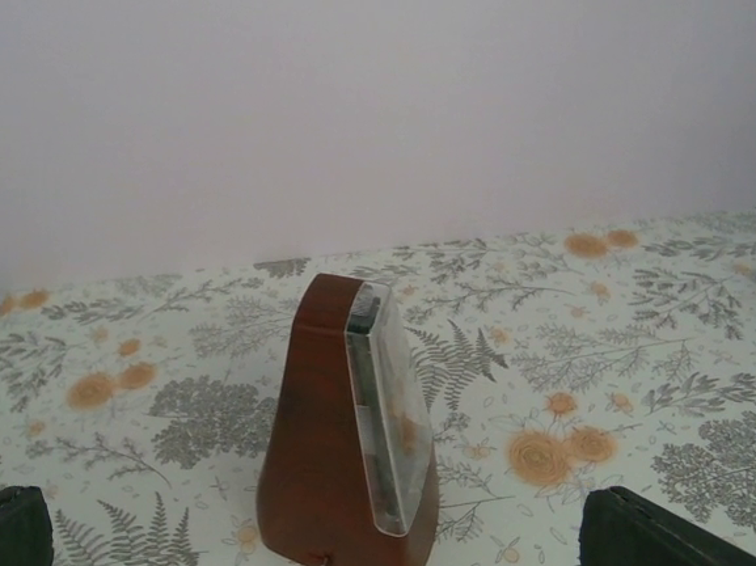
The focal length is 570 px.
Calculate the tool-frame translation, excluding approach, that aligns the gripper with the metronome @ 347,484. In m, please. right by 0.018, then down by 0.136
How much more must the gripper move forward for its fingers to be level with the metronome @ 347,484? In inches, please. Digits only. 6.3
